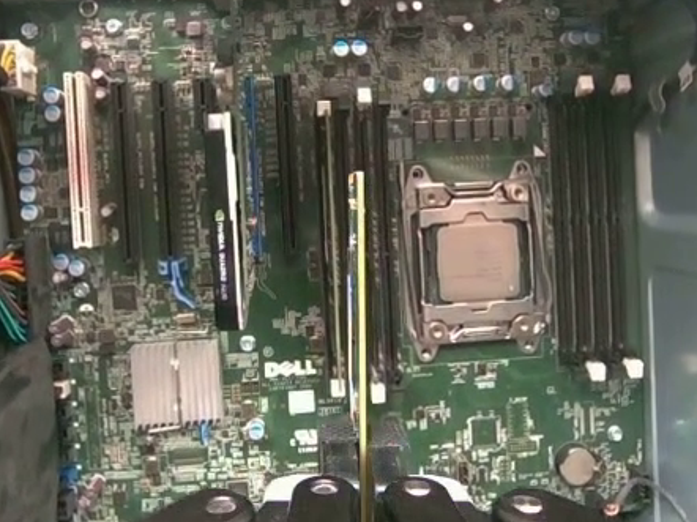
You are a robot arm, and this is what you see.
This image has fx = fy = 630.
Counting pixel columns from the left edge, does the heatsink sit in a higher-numbered column than the CPU socket?
no
Which border of the frame, right or left, lies furthest from the heatsink?
right
Sorting by position in the frame with the highest in the image listed first, which of the heatsink or the CPU socket comes first?
the CPU socket
Cutting the print down the middle and keeping only the left piece, would you still have most of the CPU socket?
no
